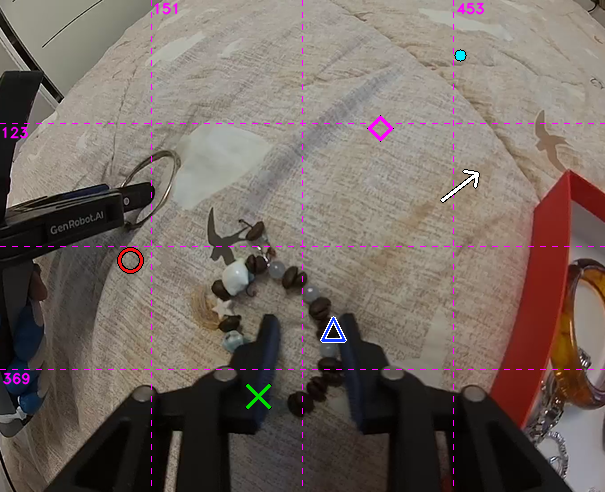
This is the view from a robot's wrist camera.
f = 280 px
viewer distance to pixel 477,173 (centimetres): 12
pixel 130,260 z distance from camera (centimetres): 14
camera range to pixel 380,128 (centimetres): 14
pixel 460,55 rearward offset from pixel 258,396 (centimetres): 9
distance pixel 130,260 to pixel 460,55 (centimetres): 29
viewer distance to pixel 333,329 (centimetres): 10
